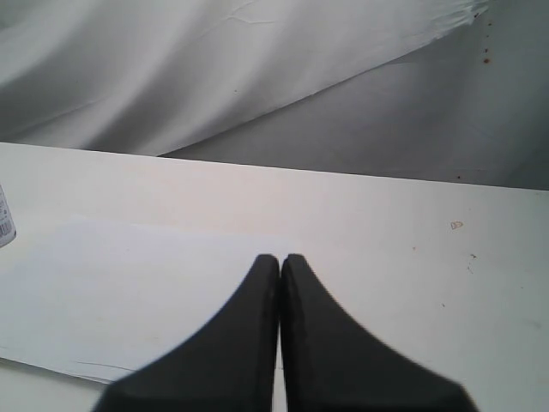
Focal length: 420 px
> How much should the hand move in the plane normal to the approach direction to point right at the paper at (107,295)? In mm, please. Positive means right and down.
[-168, 181]
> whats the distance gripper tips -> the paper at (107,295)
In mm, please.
367
